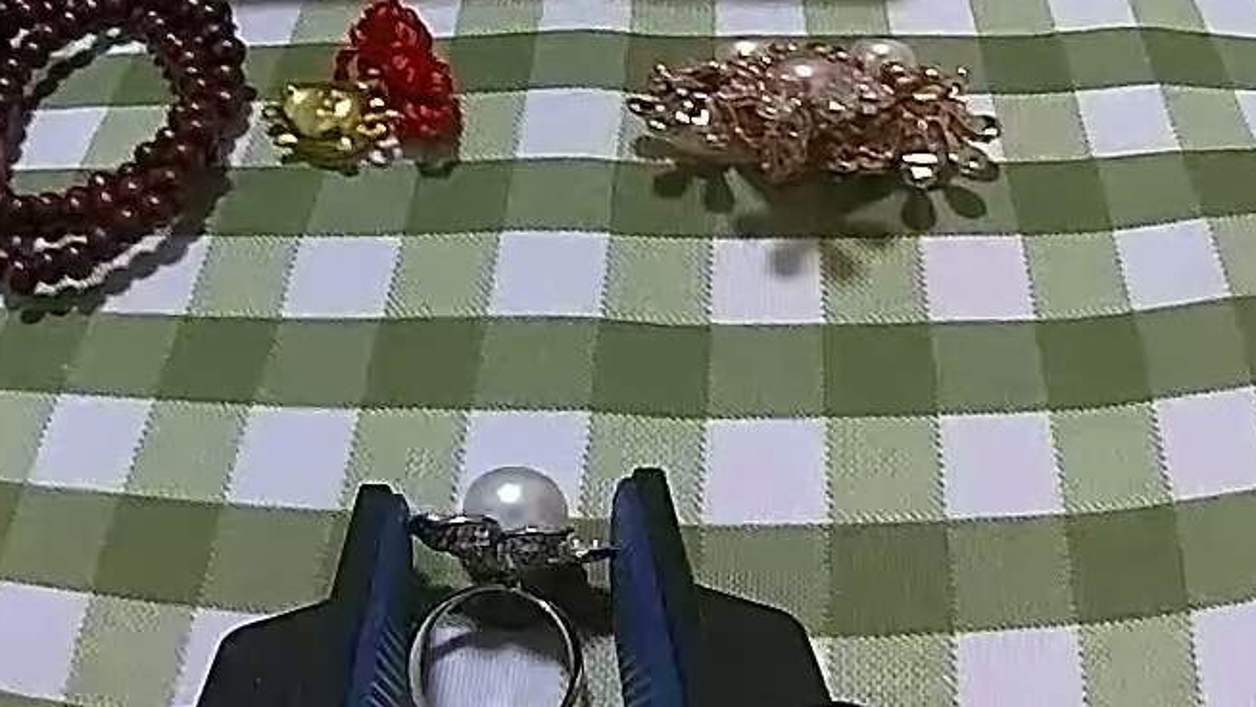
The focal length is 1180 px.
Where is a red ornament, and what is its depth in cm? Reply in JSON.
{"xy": [385, 56], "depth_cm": 17.2}
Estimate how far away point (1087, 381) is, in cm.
13.4
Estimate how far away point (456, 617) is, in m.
0.12
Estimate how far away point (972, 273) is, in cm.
14.8
